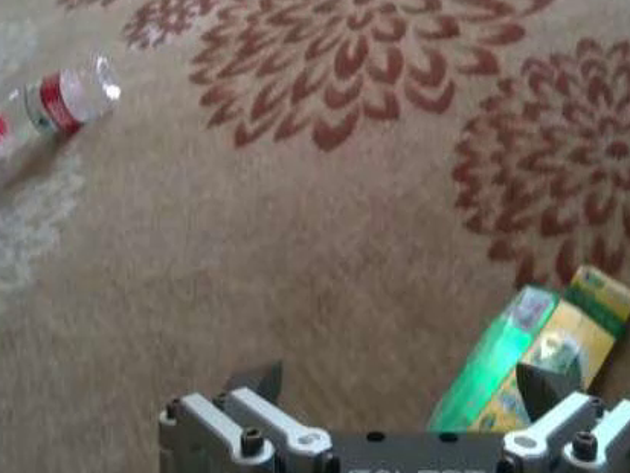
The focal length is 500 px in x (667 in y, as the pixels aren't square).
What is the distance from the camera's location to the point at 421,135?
0.523m

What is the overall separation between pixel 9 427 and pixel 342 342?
1.022ft

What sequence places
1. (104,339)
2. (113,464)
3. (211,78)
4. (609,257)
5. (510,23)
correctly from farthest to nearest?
(211,78) > (510,23) > (104,339) > (113,464) > (609,257)

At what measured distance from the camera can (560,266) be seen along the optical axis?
37.4cm

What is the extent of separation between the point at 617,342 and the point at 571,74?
0.856 feet

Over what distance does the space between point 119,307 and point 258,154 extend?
7.72 inches

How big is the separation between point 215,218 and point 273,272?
0.111 m

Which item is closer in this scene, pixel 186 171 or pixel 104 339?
pixel 104 339

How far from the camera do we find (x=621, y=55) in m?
0.486

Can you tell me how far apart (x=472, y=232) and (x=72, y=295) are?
42.6 centimetres

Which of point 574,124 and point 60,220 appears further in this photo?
point 60,220

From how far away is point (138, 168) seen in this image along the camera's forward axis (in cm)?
68.1

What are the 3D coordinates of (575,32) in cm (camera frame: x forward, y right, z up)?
(53.4, 30.1, 17.7)

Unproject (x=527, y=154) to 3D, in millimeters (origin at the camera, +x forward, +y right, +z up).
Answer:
(455, 204, 59)

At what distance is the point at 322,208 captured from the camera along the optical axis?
20.16 inches

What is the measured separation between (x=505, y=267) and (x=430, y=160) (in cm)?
13.4

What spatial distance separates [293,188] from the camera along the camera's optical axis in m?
0.545

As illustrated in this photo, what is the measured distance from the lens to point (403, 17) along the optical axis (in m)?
0.680

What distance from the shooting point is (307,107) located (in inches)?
24.77

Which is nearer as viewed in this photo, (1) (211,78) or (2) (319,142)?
(2) (319,142)

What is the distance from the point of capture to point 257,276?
19.24 inches

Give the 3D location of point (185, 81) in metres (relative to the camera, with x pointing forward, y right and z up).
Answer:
(0.785, -0.197, 0.180)

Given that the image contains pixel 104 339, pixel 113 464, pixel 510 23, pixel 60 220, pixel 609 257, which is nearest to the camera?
pixel 609 257
